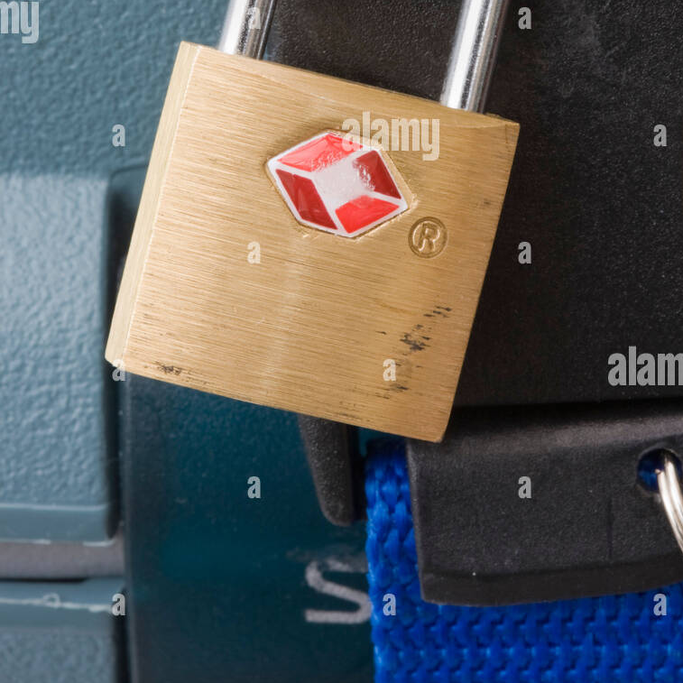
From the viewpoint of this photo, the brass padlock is 14.8 centimetres away.
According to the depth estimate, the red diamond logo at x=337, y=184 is 14.8 centimetres from the camera.
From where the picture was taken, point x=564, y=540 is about 16.6 centimetres away.
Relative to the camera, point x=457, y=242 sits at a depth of 15.1 centimetres.
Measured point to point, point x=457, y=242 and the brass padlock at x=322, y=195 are 1.4 centimetres apart.
